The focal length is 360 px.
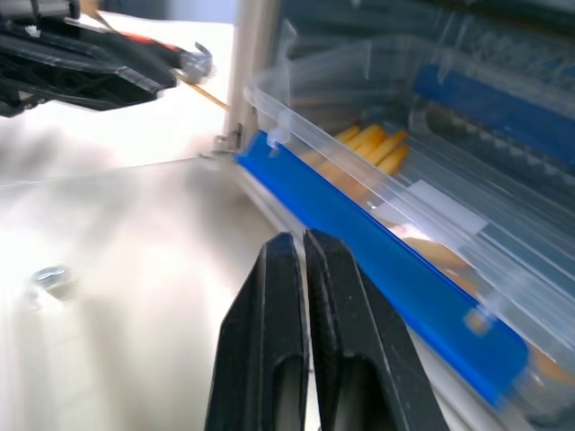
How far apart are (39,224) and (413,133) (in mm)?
305

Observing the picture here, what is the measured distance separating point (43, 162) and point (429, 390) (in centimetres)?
30.9

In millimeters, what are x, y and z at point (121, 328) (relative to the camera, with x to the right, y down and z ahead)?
(-80, 57, 176)

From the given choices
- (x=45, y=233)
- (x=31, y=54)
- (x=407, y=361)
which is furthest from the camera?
(x=45, y=233)

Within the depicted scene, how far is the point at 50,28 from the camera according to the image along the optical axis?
0.437 ft

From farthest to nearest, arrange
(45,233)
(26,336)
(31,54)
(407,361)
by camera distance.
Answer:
(45,233) > (26,336) > (31,54) > (407,361)

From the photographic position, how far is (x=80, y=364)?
0.16m

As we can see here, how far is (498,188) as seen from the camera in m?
0.28

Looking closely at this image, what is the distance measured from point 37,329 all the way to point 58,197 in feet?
0.35

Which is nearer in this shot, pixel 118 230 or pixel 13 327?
pixel 13 327

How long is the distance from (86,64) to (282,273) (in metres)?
0.11

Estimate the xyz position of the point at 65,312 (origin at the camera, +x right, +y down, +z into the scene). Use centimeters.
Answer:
(-11.0, 5.0, 17.7)

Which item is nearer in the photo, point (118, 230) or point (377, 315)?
point (377, 315)

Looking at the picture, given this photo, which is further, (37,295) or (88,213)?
(88,213)

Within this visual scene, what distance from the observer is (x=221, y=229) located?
0.799 feet

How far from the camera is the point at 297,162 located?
0.600 ft

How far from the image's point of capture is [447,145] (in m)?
0.32

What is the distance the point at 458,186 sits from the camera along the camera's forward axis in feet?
0.91

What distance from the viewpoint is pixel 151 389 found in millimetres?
155

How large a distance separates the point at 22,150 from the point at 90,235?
4.87 inches

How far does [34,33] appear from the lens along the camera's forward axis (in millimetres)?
130

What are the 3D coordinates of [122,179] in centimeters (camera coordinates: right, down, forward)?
(-12.3, -2.7, 27.1)

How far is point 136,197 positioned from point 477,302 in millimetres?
223
